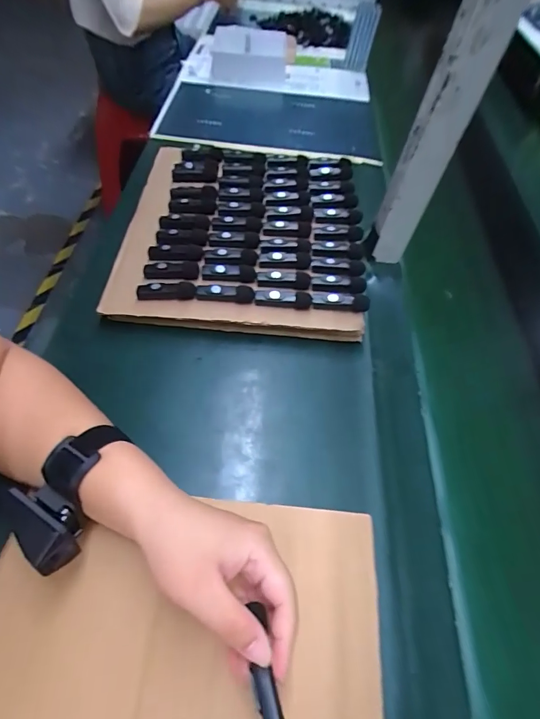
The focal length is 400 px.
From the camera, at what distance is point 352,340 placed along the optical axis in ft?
1.51

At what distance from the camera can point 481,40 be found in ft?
1.08

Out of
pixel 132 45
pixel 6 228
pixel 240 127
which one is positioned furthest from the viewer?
pixel 6 228

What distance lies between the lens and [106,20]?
3.142 feet

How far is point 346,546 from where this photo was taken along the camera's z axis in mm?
340

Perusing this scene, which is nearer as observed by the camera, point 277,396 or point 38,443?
point 38,443

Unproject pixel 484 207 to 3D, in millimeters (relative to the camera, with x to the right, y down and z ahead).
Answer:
(368, -261, 686)

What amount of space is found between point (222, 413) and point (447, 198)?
1.621ft

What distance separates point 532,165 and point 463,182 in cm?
43.4

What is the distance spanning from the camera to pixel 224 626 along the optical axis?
9.29 inches

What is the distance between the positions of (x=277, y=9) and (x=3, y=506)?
4.190 ft

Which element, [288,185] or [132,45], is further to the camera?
[132,45]

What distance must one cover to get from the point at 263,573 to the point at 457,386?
0.36 m

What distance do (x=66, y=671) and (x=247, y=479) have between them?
190 millimetres

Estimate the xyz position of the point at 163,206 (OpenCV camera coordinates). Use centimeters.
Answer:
(-15.5, -22.4, 58.5)

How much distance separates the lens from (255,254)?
1.604 feet

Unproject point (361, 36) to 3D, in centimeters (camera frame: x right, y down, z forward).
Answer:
(19.1, -67.8, 83.8)

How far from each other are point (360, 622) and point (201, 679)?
0.13 meters

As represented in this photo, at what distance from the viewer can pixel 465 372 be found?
0.52 m

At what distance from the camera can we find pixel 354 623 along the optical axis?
31.8 centimetres

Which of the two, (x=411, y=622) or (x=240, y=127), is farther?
(x=240, y=127)

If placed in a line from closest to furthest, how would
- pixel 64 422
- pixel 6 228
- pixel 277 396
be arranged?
pixel 64 422 < pixel 277 396 < pixel 6 228

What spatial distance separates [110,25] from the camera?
964mm
